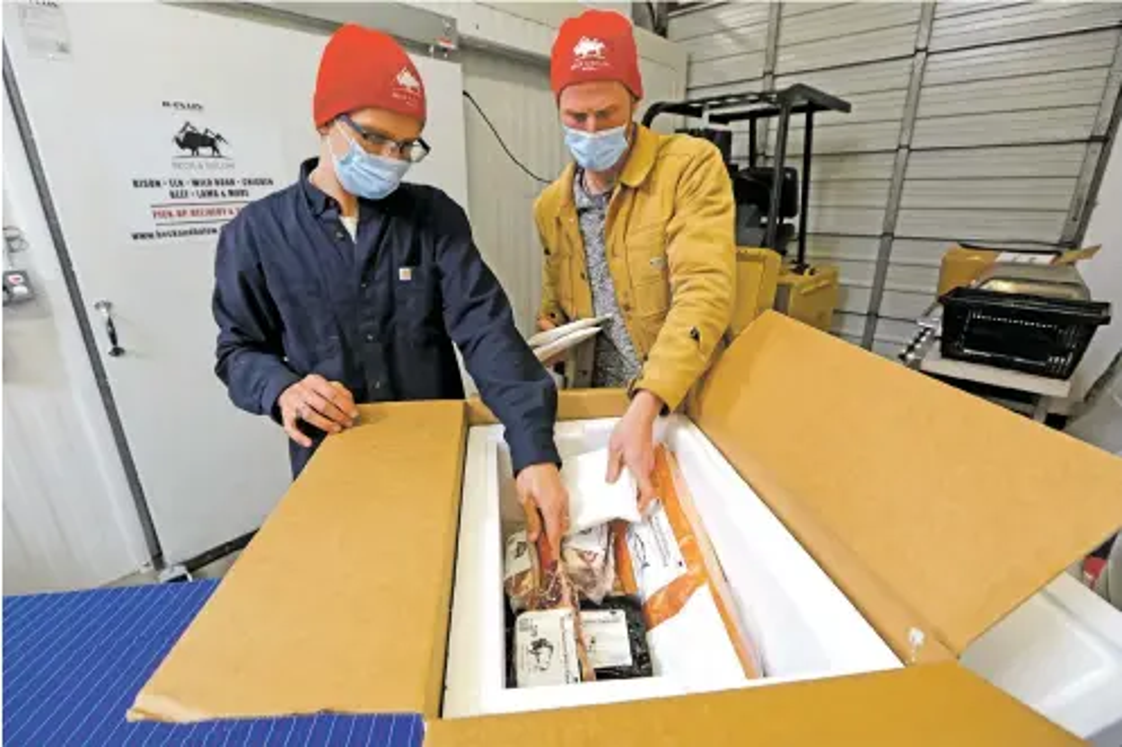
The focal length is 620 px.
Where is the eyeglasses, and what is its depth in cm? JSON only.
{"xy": [391, 145], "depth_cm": 93.2}
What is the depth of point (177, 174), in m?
1.566
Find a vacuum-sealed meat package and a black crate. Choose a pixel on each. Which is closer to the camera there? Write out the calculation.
Vacuum-sealed meat package: at (682, 587), depth: about 72.0 cm
Black crate: at (1019, 330), depth: about 169.9 cm
Comparison: 72.0 < 169.9
Closer to the camera: vacuum-sealed meat package
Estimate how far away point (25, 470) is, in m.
1.432
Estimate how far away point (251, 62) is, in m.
1.652
